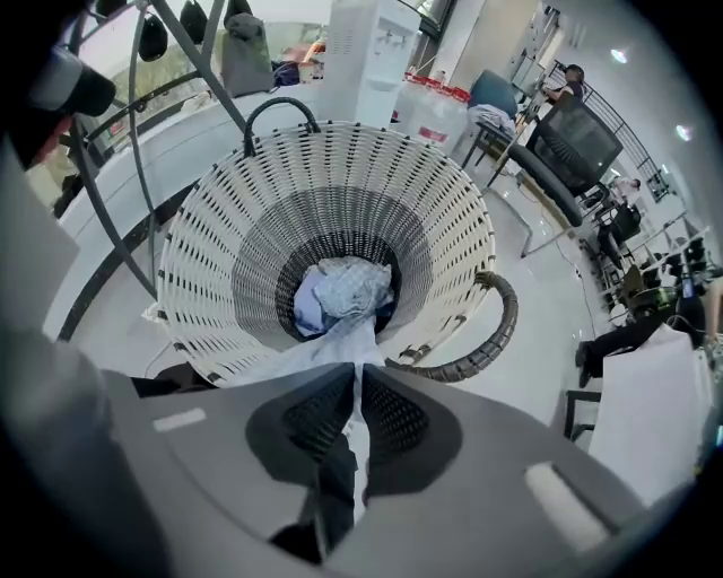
1. Estimate how far from the lens point <443, 211> is.
A) 14.6 centimetres
B) 29.4 centimetres
C) 119.3 centimetres
D) 59.2 centimetres
B
2. Depth-wise, point <329, 274> or point <206, 237>: which comes first?
A) point <206, 237>
B) point <329, 274>
A
3. Now determine: point <366, 308> or point <516, 294>, which is farther from the camera?
A) point <366, 308>
B) point <516, 294>
B
4. Less than 39 centimetres between the lens and point <246, 201>?
A) No
B) Yes
B
5. Depth estimate for point <452, 261>, please.
A) 14.5 centimetres
B) 8.2 centimetres
C) 25.4 centimetres
C
6. How far apart, point to point, are point <366, 308> and point <246, 201>?
A) 14.2 centimetres
B) 22.0 centimetres
C) 34.1 centimetres
D) 52.9 centimetres
C
